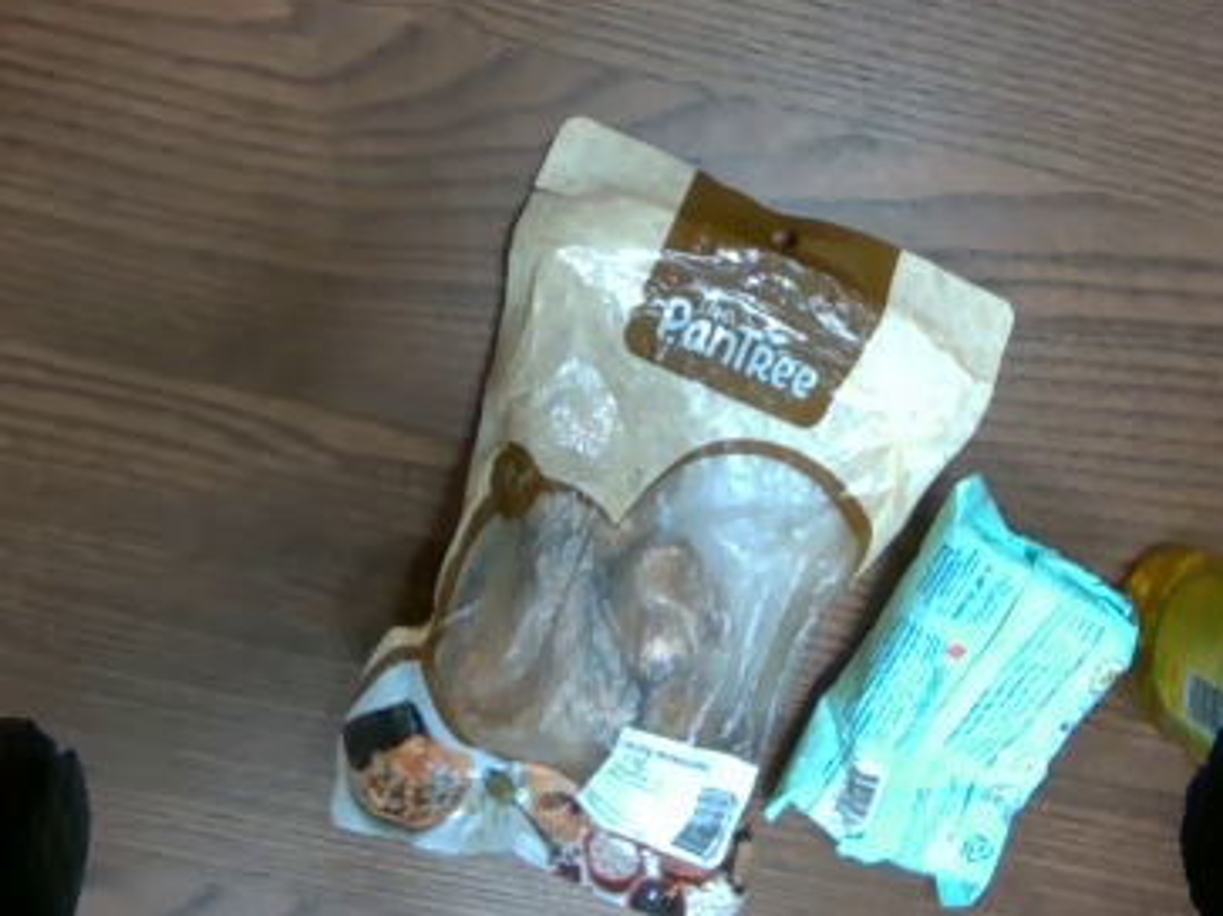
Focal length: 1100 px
Which direction, left or right, is a sideways-moving arm going if it passes over the printed barcode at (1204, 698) before the teal pouch?
left
If the picture stays fixed, which way must the frame move to put the teal pouch in the centre, left or right?
right
